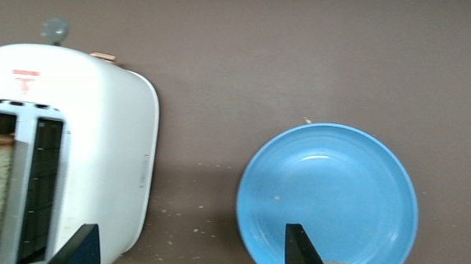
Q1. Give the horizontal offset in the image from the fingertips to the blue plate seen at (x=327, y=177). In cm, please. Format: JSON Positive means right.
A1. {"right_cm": 14.6}

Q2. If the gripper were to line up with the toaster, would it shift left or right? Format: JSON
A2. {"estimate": "left"}

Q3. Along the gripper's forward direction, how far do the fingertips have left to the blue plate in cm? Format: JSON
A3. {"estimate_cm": 20.9}

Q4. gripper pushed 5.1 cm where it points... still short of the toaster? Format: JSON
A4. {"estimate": true}

